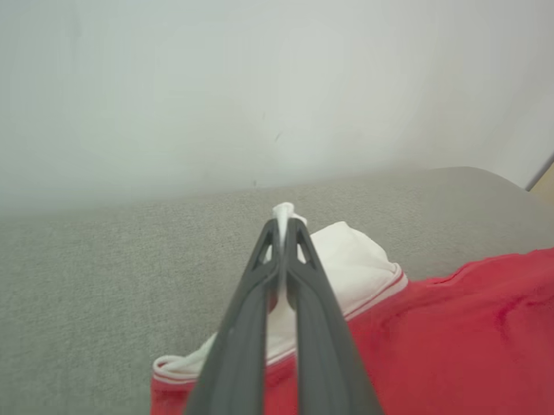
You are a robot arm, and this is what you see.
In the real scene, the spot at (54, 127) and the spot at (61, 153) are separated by 3.5 cm, point to point.
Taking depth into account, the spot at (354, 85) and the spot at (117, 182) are 40.6 cm apart.
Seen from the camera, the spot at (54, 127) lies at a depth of 33.7 cm.
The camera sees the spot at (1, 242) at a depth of 23.1 cm.
